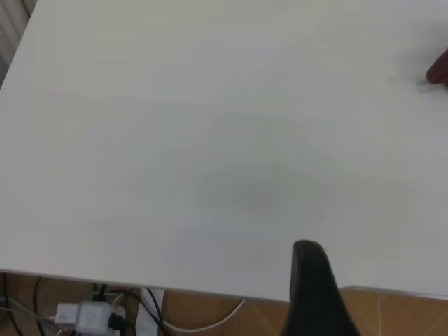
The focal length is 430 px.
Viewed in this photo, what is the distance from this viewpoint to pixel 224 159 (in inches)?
20.75

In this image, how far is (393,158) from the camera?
537 millimetres

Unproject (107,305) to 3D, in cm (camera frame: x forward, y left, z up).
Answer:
(109.6, 30.6, -33.4)

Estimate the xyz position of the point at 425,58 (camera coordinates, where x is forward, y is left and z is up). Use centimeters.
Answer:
(60.8, -27.7, 16.3)

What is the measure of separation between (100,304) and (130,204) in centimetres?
69.0

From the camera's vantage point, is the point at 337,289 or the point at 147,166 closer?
the point at 337,289

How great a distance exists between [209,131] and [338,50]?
0.738 feet

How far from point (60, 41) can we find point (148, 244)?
1.055ft

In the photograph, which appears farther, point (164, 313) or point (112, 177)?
point (164, 313)

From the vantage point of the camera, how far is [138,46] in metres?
0.599

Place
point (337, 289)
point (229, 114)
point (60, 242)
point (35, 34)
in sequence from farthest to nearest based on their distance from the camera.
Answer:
point (35, 34)
point (229, 114)
point (60, 242)
point (337, 289)

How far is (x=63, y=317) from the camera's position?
1.071 metres

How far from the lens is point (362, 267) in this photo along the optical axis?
475 mm

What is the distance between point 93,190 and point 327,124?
301 millimetres

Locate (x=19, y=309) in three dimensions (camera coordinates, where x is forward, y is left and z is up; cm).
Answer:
(123.2, 59.4, -38.7)

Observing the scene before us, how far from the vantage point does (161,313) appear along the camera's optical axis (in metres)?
1.247

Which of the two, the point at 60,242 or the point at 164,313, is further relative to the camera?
the point at 164,313

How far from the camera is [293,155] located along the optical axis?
533 mm

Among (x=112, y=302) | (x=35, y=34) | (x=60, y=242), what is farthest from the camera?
(x=112, y=302)

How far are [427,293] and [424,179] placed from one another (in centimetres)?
13.8

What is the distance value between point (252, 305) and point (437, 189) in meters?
0.862

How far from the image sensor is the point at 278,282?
0.464m

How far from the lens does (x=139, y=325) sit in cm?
118.0
